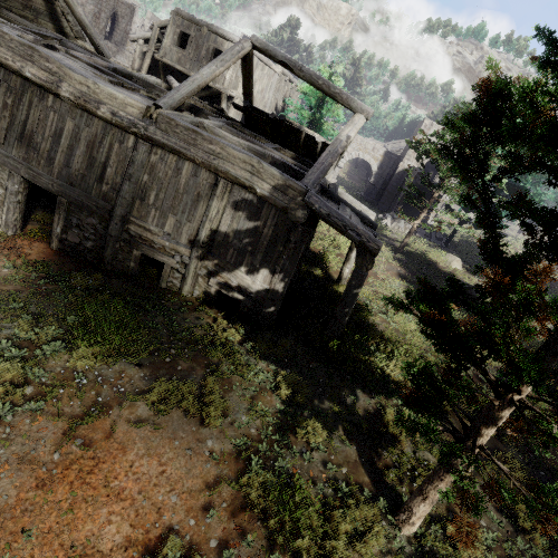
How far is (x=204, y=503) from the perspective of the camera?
5.88 m

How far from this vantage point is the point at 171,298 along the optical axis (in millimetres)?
10342

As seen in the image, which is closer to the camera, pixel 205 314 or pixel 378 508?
pixel 378 508

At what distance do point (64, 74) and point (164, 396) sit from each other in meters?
8.65

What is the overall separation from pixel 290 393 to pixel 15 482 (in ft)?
16.0

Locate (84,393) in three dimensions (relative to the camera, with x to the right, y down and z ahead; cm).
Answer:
(-334, 196, 653)

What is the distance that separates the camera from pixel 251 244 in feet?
32.7

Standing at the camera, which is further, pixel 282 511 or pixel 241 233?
pixel 241 233

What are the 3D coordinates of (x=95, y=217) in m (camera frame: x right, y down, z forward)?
(-5.18, -1.79, 10.61)

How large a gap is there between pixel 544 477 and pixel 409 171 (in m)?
14.8

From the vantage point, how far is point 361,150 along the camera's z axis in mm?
37867

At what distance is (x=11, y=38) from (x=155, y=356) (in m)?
8.96

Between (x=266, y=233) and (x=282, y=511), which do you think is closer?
(x=282, y=511)

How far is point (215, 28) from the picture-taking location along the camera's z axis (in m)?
22.1

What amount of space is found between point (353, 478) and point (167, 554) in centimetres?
356

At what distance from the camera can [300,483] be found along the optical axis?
6479 mm

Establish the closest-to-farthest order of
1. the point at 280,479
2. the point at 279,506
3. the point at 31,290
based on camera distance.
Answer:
the point at 279,506, the point at 280,479, the point at 31,290

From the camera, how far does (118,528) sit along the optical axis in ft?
17.3

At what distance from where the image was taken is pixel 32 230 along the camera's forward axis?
11.8 m

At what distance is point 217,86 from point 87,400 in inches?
865

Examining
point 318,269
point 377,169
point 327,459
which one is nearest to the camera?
point 327,459

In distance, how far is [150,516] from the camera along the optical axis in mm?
5506

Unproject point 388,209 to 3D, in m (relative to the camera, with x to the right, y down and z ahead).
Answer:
(11.25, -7.15, 35.33)
